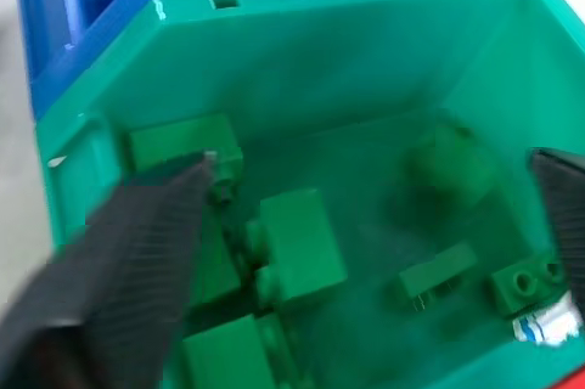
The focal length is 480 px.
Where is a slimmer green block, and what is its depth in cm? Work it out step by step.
Position in the image: (534, 280)
Edge pixels: (520, 263), (535, 302)
Size in pixels = sqrt((535 - 520)^2 + (302 - 263)^2) = 42 px
Actual size ≈ 1.4 cm
Depth = focal length * actual size / size in pixels = 480 * 1.4 / 42 = 16.0 cm
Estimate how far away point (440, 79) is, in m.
0.214
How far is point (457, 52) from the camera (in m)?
0.202
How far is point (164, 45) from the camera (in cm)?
12.8
